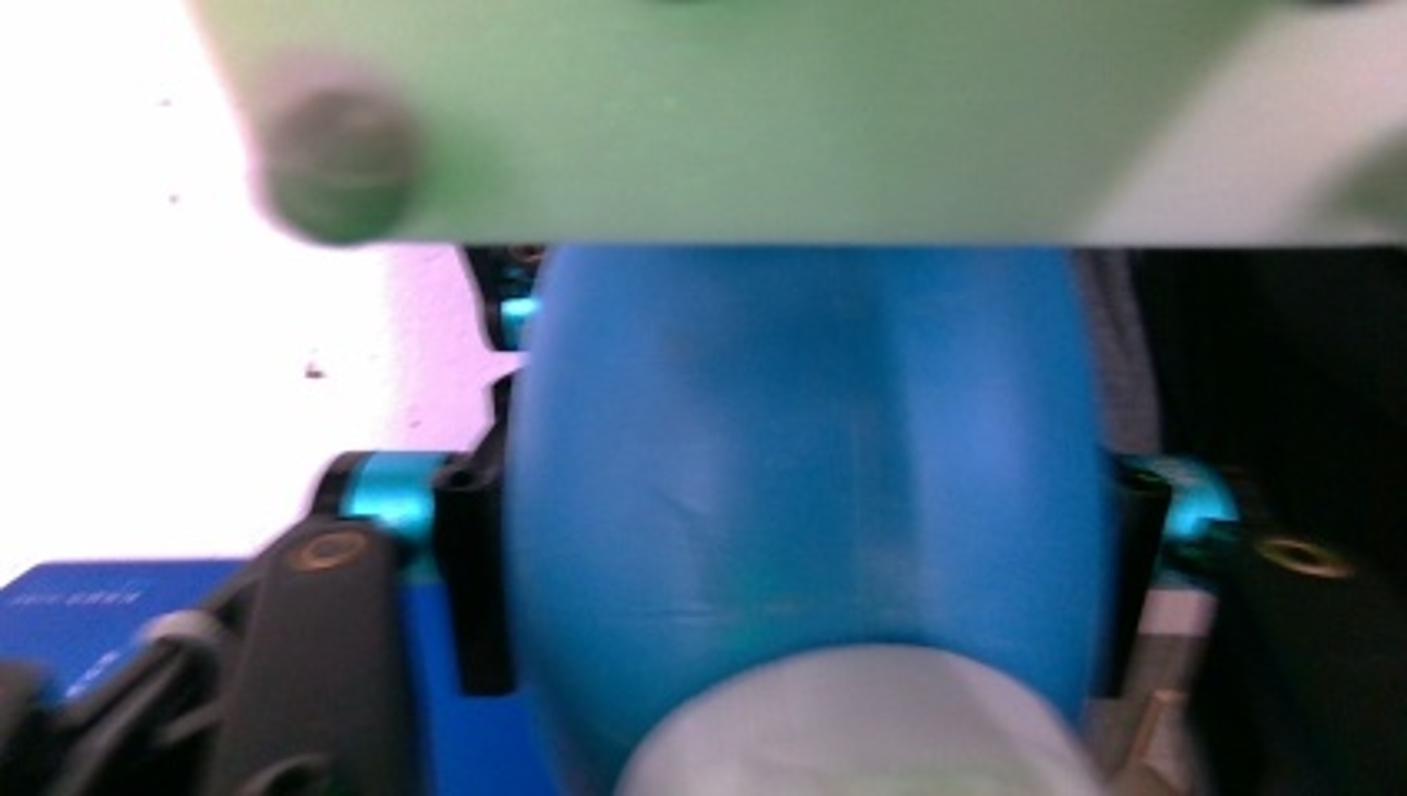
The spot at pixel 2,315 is 0.0 cm above the work surface.
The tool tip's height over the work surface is 17.5 cm.
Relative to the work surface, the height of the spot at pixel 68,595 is 2.4 cm.
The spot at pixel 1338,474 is 1.9 cm above the work surface.
